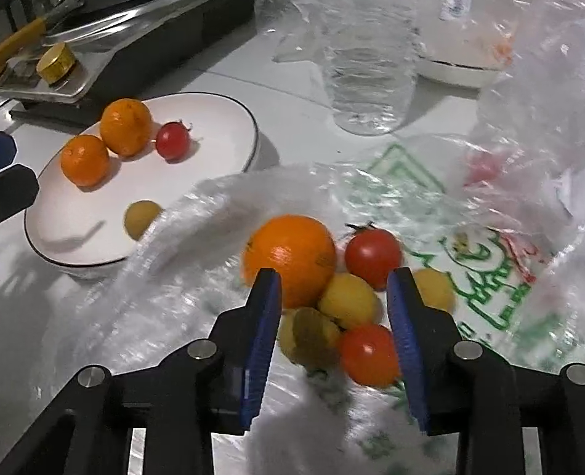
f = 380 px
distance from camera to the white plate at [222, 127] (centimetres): 26
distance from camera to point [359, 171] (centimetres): 21
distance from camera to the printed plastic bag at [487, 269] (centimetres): 18
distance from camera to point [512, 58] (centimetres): 16
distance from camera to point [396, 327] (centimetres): 10
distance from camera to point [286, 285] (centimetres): 16
